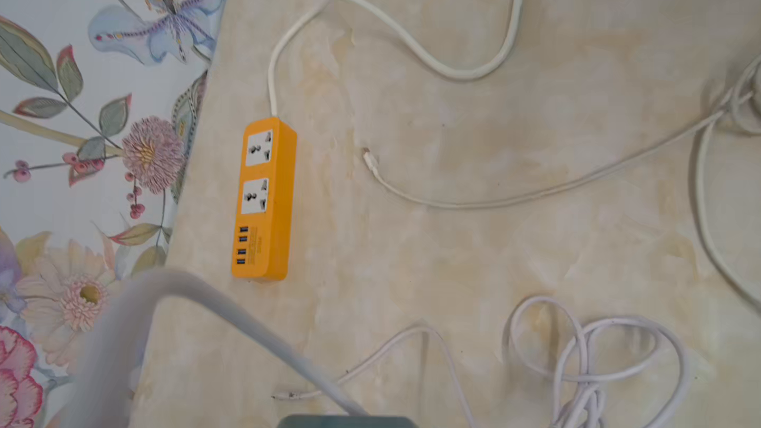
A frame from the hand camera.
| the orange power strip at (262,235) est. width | 56 mm. |
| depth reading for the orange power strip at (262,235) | 351 mm. |
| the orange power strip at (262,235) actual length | 160 mm. |
